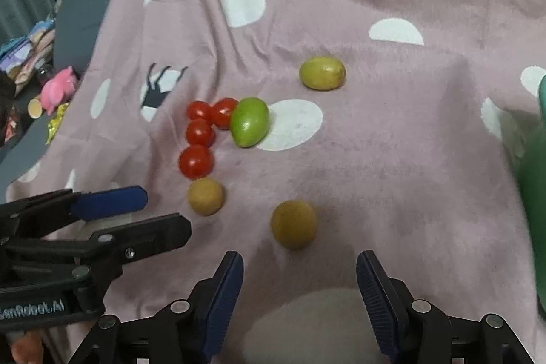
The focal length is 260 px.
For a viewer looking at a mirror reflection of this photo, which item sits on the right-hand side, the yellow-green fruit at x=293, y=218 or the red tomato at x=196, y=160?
The red tomato

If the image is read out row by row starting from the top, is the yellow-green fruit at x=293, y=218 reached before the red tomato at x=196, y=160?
No

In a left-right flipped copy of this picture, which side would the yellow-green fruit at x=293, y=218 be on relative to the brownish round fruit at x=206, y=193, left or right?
Left

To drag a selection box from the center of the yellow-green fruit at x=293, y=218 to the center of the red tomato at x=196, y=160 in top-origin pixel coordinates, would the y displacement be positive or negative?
Negative

